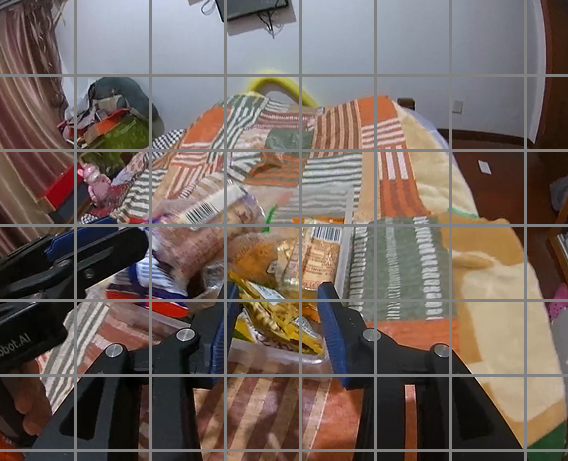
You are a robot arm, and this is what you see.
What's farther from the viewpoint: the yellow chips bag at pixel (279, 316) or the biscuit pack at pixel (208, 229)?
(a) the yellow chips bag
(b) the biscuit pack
(b)
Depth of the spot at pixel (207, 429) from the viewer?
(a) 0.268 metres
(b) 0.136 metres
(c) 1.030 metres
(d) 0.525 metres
(b)
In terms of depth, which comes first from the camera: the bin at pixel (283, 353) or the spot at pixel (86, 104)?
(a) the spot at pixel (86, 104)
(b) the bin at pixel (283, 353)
(b)
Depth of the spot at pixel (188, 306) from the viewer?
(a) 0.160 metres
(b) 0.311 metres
(a)
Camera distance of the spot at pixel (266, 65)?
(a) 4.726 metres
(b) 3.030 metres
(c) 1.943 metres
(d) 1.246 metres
(d)
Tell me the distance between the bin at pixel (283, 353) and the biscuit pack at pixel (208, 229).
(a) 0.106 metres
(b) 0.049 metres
(a)
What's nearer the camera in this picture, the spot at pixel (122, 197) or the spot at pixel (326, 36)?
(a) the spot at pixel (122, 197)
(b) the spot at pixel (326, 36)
(a)
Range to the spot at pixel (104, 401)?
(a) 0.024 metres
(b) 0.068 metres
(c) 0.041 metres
(c)
